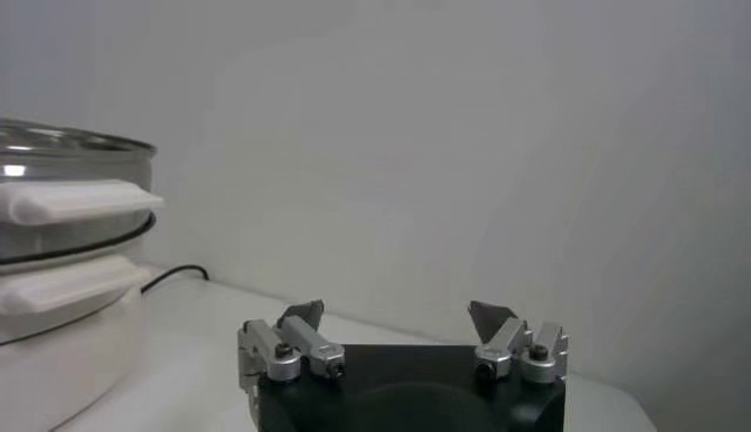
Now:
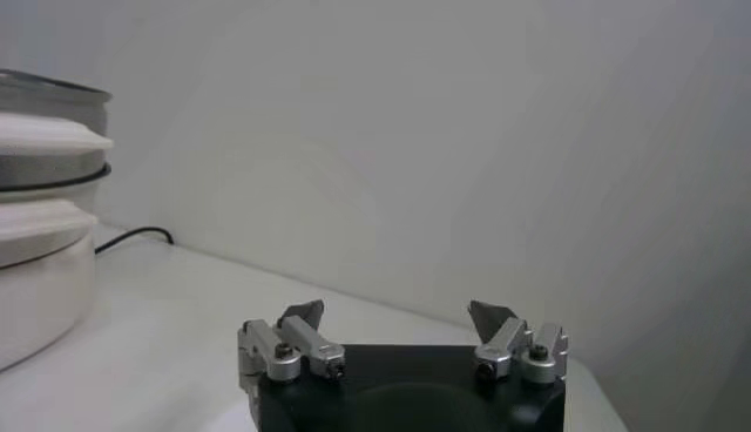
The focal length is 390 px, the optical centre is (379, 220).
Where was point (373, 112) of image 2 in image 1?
[401, 142]
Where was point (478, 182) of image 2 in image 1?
[511, 206]
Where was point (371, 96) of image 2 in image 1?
[398, 127]
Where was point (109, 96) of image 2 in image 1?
[154, 152]
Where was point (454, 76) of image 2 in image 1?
[481, 103]
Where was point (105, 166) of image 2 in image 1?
[150, 215]
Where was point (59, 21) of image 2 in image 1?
[100, 75]
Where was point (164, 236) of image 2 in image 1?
[201, 273]
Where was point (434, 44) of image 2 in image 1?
[459, 72]
